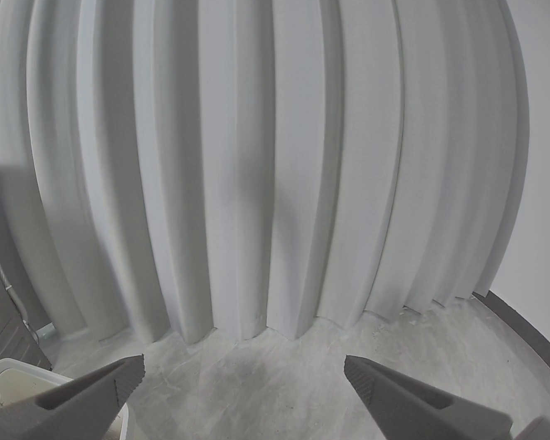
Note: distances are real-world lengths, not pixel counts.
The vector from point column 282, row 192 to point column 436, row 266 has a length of 0.761 m.
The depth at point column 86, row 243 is 0.553 m.
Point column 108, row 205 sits 0.490 m from the camera.
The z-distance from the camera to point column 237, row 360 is 0.660 m.
